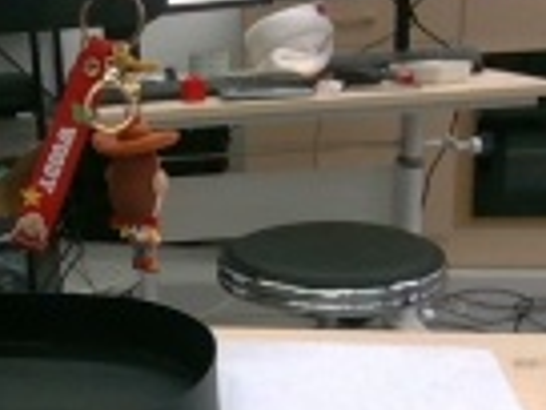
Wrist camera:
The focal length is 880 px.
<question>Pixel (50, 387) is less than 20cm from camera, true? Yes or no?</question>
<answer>no</answer>
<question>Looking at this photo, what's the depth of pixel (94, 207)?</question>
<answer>296.2cm</answer>
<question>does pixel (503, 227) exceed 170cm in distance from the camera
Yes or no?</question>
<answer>yes</answer>
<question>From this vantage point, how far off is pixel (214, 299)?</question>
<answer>233.7cm</answer>
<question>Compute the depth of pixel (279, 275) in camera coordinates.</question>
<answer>120.5cm</answer>
